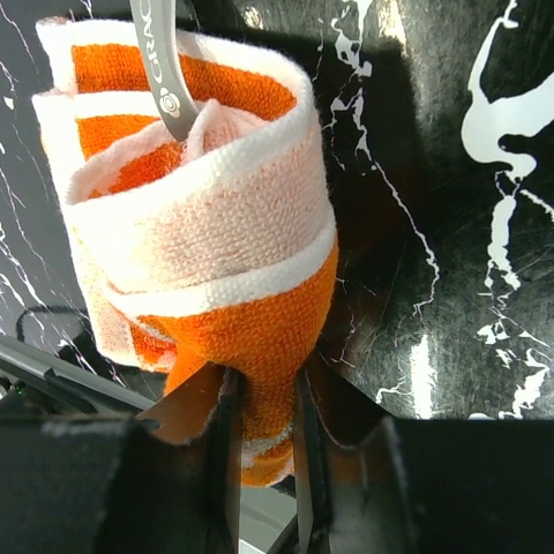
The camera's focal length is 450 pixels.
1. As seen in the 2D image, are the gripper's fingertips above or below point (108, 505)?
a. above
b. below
a
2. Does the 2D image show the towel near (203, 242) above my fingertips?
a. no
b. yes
b
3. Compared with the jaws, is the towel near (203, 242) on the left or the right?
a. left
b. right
a
